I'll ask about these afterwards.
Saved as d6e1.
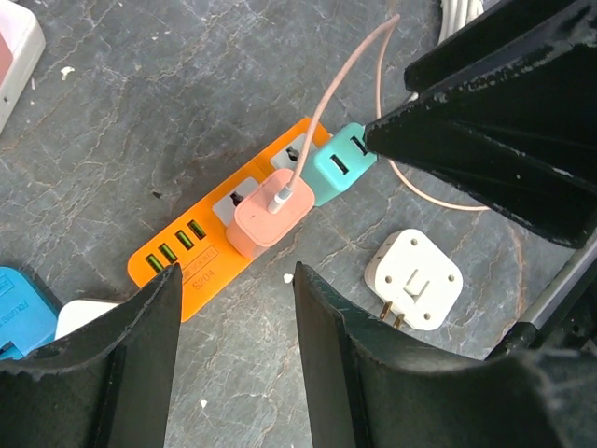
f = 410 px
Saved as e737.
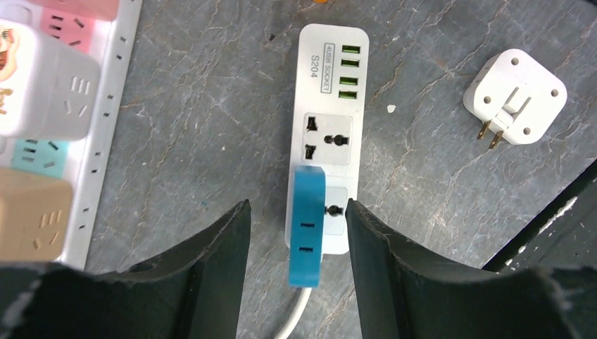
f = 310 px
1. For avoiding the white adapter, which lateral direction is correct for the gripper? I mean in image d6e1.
Left
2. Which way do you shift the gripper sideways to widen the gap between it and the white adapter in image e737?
Left
